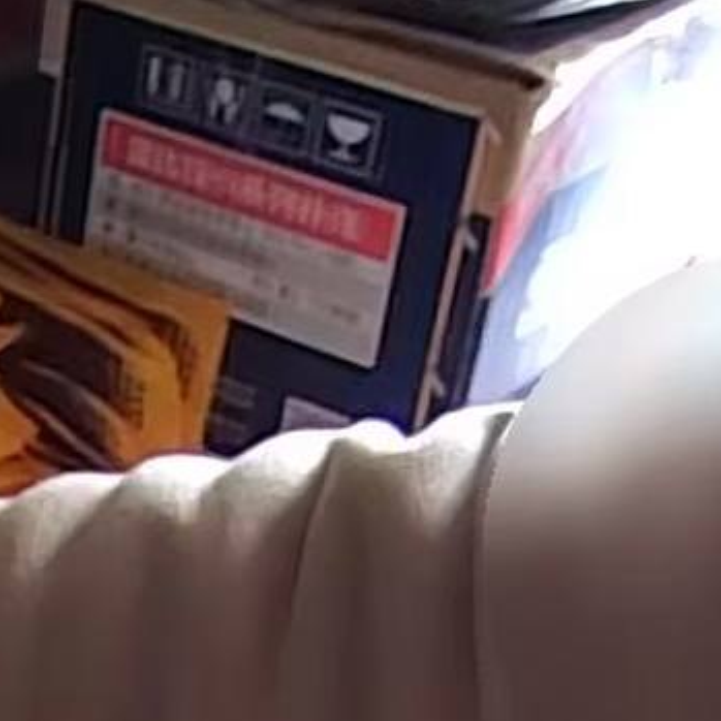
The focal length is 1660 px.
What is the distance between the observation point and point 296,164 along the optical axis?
22.87 inches

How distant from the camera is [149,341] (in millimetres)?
584

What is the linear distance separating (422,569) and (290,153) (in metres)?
0.293

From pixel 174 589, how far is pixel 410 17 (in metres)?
0.301

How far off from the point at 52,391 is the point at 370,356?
4.52 inches

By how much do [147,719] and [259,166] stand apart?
311 millimetres

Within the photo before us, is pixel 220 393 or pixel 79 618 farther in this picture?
pixel 220 393

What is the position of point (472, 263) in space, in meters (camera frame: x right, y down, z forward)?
(0.038, -0.033, 0.566)

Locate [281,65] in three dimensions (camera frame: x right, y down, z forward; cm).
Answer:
(-2.7, -10.3, 57.4)

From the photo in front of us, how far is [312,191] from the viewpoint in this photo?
58.1 centimetres

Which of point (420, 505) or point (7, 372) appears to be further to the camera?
point (7, 372)

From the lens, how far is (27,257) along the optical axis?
61.8cm

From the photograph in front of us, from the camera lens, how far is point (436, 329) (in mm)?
579

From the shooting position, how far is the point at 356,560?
1.025 ft

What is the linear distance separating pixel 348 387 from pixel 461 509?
0.288 m

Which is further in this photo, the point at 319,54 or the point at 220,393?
the point at 220,393

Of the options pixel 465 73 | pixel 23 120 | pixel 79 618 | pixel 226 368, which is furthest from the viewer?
pixel 23 120

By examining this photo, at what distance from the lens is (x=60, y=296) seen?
1.969ft

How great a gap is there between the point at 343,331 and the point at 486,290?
0.057 meters

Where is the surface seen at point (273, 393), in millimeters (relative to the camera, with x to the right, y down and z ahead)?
(-32, 12, 619)

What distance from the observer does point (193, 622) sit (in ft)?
1.010

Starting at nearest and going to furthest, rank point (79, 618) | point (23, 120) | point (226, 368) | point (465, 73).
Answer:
point (79, 618)
point (465, 73)
point (226, 368)
point (23, 120)

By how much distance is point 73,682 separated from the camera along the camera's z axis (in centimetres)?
30.7
